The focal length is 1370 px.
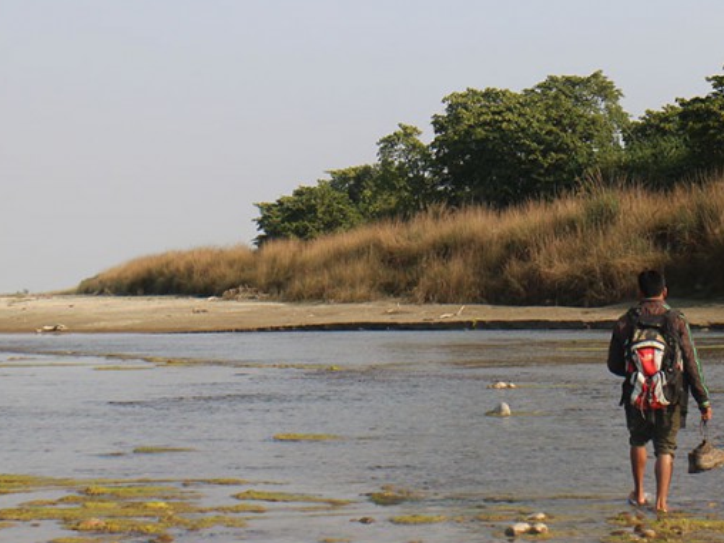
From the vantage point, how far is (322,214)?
250ft

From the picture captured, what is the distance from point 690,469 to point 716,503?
32 cm

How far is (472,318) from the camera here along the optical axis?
29247 millimetres

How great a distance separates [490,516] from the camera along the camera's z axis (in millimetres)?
7797

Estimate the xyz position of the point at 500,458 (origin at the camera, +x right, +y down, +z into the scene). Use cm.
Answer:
(102, 137, 999)

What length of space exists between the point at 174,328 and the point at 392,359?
12091mm

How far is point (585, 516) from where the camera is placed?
7.78 m

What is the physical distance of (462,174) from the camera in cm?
6285

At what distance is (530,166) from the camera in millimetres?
60765

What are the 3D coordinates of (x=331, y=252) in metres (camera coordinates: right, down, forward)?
(-0.93, -0.57, 42.54)

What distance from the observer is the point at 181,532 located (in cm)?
765

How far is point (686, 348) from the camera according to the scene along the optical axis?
28.0 feet

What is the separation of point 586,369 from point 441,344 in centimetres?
711

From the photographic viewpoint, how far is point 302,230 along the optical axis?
248 ft

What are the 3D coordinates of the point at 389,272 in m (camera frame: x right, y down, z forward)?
(0.79, 0.04, 38.59)

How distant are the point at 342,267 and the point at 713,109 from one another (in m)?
18.6

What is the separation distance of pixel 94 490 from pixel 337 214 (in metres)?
66.3

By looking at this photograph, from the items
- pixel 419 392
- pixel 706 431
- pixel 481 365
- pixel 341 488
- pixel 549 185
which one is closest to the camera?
pixel 341 488

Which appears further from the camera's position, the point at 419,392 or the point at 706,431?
the point at 419,392

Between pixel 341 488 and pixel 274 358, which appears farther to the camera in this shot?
pixel 274 358

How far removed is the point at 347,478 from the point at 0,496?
88.7 inches

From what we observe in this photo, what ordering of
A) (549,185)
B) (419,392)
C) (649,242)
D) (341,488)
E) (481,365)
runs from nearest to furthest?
(341,488) < (419,392) < (481,365) < (649,242) < (549,185)

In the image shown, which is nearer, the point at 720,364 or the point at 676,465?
the point at 676,465
